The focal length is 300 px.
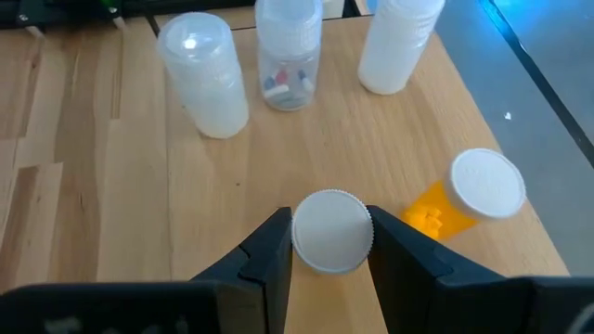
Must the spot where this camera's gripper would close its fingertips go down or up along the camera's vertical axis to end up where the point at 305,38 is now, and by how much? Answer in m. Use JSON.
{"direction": "up", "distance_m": 0.080}

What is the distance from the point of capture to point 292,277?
14.4 centimetres

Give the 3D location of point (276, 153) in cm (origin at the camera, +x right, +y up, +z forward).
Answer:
(-1.5, 0.8, 17.1)

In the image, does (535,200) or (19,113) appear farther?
(535,200)

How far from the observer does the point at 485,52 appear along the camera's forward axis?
5.253 ft

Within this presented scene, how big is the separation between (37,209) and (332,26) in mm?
331

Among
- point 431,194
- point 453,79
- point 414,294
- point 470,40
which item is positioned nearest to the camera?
point 414,294

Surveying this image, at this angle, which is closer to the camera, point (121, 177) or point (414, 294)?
point (414, 294)

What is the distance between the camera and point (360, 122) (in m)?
0.182

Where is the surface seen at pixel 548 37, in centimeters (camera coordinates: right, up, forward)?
(138.1, 73.2, 167.2)

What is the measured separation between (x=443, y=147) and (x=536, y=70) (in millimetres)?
1874

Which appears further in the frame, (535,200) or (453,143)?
(535,200)

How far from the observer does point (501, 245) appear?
0.155 m

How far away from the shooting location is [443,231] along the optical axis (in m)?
0.134

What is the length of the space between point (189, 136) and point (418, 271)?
0.148 metres

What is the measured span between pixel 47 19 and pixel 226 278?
1.628 ft

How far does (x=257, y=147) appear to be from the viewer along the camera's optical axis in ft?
0.563

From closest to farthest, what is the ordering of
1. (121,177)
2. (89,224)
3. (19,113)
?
(89,224), (121,177), (19,113)

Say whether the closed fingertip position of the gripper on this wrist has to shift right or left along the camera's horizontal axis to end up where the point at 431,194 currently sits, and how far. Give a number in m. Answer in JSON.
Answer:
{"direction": "right", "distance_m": 0.044}

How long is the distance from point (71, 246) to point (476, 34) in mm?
1985

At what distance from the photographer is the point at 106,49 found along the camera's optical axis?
1.280 ft

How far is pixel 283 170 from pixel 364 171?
0.148ft

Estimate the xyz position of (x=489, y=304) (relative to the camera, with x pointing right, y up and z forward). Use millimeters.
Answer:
(28, -20, 44)

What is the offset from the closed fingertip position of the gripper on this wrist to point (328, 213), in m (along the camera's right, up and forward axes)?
(-0.003, 0.004, -0.017)

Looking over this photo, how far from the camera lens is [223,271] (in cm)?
6.2

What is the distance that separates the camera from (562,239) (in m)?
1.194

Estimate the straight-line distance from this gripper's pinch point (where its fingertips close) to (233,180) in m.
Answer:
0.074
